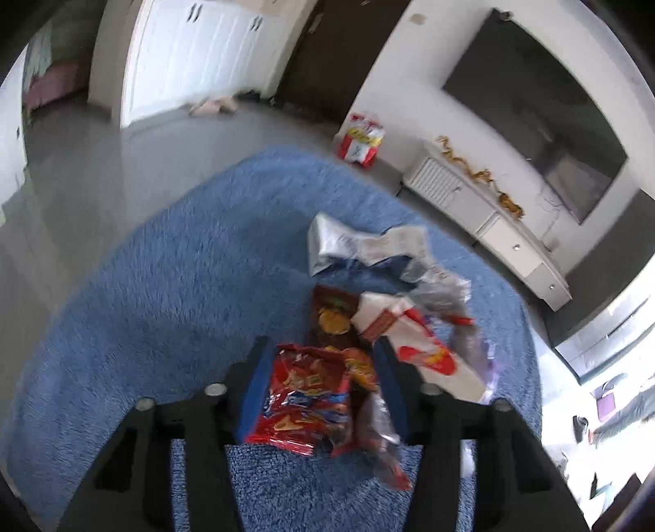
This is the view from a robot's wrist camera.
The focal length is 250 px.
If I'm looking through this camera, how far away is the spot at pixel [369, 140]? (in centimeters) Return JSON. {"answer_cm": 148.3}
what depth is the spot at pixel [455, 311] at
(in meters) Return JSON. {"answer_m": 0.197}
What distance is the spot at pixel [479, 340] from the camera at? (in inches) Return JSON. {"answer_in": 7.5}
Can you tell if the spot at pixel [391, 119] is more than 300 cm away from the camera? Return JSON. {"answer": false}
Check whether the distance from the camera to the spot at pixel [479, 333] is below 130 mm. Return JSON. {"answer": false}
